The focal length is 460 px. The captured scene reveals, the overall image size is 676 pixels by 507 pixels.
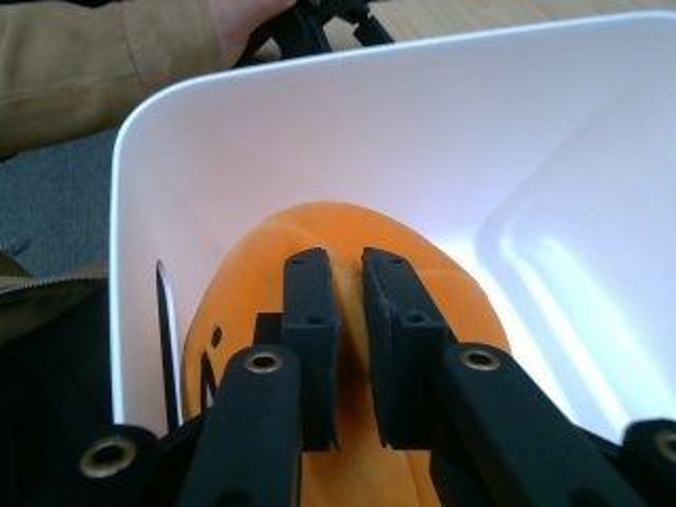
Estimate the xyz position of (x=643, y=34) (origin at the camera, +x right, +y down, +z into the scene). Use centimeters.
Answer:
(13.4, -9.7, 21.2)

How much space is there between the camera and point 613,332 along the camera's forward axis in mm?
275

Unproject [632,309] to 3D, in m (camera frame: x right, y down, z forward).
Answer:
(0.165, 0.032, 0.271)

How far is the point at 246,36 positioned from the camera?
0.34 metres

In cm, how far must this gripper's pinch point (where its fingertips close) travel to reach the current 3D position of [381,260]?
1.4

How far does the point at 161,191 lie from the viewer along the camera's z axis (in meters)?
0.17

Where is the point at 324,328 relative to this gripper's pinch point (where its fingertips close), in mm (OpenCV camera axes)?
(-3, 6, -37)

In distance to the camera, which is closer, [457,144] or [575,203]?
[457,144]

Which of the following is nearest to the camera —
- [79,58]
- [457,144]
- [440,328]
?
[440,328]

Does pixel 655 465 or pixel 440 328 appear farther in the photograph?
pixel 440 328

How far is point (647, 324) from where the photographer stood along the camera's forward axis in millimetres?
265

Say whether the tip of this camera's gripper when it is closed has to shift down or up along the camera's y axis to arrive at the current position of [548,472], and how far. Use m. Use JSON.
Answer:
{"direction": "down", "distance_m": 0.017}

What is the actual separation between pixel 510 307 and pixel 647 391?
0.263ft

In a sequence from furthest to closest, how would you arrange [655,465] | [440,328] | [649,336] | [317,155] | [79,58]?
[79,58]
[649,336]
[317,155]
[440,328]
[655,465]

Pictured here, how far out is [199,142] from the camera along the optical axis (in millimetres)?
182

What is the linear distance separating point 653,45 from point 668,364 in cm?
16.1

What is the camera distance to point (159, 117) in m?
0.16

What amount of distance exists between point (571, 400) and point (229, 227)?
0.21m

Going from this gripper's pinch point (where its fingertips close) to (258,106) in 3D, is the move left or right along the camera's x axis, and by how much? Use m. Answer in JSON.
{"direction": "left", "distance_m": 0.032}

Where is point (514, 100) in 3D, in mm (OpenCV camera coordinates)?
(84, -74, 227)

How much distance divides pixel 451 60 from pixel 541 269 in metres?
0.16

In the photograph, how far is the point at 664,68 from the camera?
0.22 meters

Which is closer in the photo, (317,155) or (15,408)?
(317,155)

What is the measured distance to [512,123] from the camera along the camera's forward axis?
0.787 feet

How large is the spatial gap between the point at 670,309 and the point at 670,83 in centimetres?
11.4

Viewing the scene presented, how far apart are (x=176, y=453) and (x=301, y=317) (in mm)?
28

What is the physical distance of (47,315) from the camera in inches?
12.48
